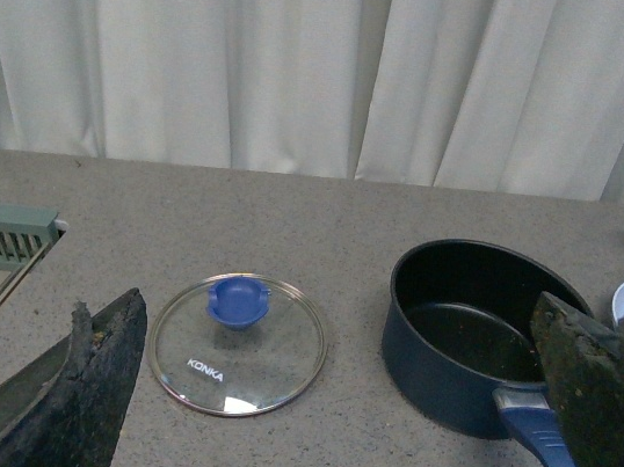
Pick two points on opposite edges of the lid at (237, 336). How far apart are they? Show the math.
Physical size ~ 12.7 cm
Opposite edges: (237, 274), (237, 416)
Size in the image = 416 - 274 = 142 px
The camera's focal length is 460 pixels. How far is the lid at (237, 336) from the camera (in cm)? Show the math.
Distance from the camera = focal length * physical size / size in the image = 460 * 12.7 / 142 = 41.1 cm
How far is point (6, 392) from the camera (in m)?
0.067
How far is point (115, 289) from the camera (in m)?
0.500
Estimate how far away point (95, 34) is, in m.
0.650
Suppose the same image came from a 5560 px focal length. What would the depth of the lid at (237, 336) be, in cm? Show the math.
Distance from the camera = focal length * physical size / size in the image = 5560 * 12.7 / 142 = 497.3 cm
